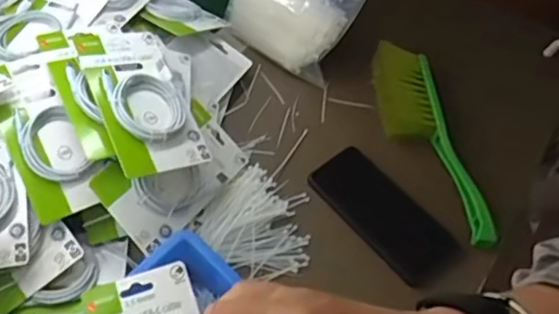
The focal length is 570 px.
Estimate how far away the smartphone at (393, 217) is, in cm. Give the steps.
Opposite edges: (328, 159), (442, 273)
Real span parallel to the image plane: about 18.5 cm
Apparent span = sqrt((442 - 328)^2 + (273 - 159)^2) = 161 px
Distance from the camera = focal length * real span / apparent span = 570 * 18.5 / 161 = 65.5 cm
